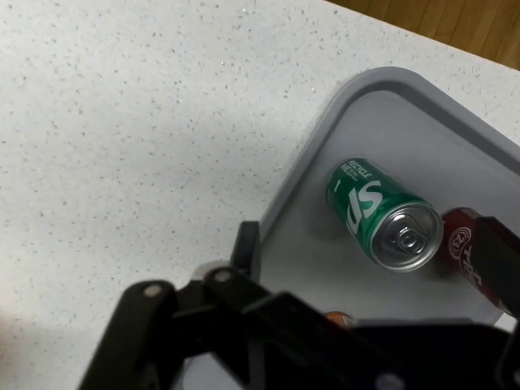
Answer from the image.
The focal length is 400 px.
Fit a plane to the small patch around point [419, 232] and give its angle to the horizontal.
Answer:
5°.
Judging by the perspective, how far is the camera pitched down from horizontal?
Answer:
68°.
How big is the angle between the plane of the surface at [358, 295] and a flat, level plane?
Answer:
0°.
